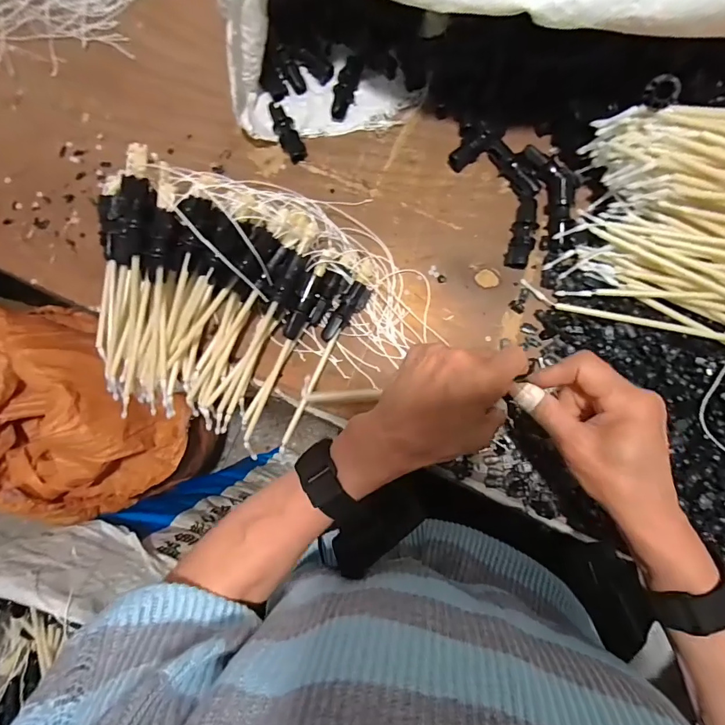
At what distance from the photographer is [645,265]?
38.5 cm

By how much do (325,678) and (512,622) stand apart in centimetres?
12.0

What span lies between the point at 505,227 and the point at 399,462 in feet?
0.928

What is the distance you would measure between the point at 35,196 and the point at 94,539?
17.67 inches

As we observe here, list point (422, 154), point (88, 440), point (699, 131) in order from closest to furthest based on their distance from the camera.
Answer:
point (699, 131) < point (422, 154) < point (88, 440)

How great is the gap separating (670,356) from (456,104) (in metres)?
0.331

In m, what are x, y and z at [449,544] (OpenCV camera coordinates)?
(0.073, 0.153, 0.357)

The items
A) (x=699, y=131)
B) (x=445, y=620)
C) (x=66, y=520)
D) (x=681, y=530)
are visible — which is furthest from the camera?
(x=66, y=520)

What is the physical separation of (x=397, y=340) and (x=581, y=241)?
0.199m

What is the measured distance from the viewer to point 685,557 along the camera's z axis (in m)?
0.253

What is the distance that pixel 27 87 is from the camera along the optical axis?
20.60 inches

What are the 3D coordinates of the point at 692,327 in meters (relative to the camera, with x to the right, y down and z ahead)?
(0.298, -0.031, 0.384)

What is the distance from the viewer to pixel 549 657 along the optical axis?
0.746ft

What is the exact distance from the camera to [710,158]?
34.6 centimetres

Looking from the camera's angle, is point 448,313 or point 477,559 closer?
point 477,559

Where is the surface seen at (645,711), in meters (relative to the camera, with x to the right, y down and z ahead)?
(0.137, 0.170, 0.207)

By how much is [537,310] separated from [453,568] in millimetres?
249

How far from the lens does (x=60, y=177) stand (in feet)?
1.634

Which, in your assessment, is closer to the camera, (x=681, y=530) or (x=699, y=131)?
(x=681, y=530)

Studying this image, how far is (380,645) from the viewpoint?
0.679ft

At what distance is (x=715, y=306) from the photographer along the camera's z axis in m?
0.372

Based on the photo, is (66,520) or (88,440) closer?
(88,440)

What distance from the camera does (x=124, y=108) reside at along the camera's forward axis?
50.7cm
